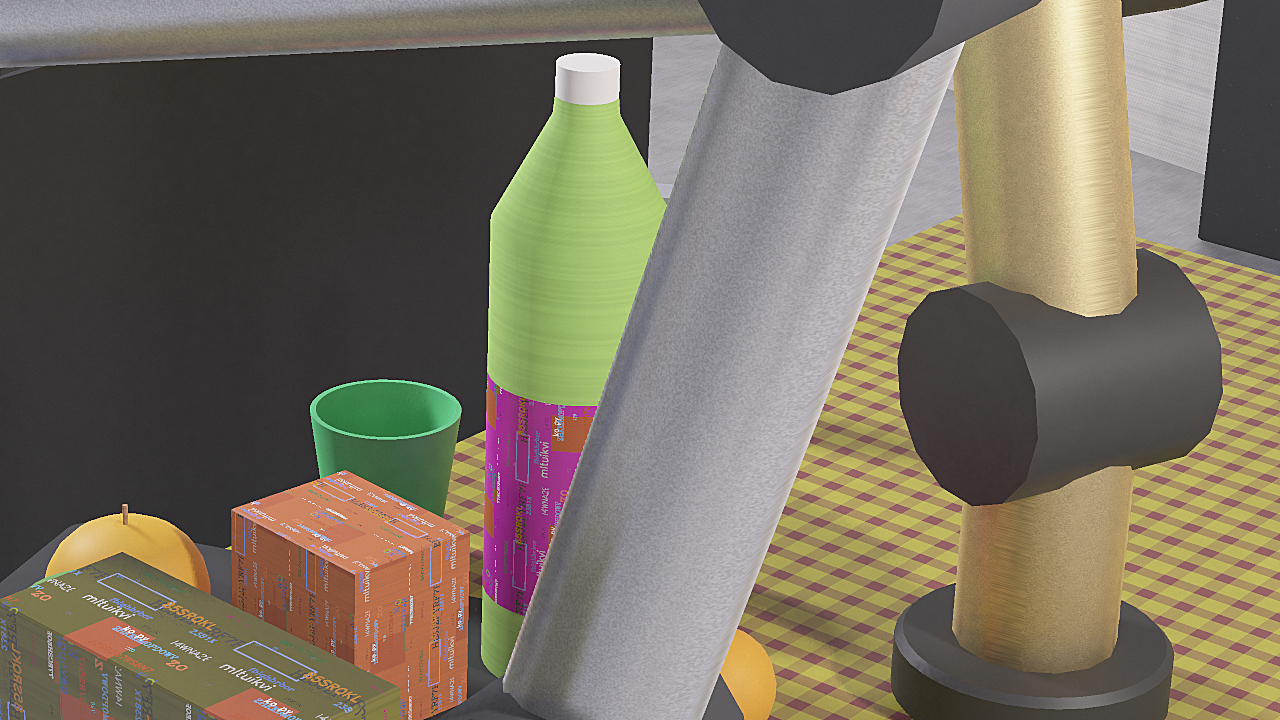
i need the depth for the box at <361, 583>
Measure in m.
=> 1.51 m
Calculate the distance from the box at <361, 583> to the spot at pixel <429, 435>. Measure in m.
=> 0.18 m
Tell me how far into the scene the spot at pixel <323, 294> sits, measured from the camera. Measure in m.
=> 2.25 m
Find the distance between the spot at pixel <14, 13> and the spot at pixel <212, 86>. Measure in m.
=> 0.91 m
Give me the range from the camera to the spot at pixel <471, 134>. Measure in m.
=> 2.33 m
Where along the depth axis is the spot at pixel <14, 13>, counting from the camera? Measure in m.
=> 1.19 m
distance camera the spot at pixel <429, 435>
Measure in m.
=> 1.67 m
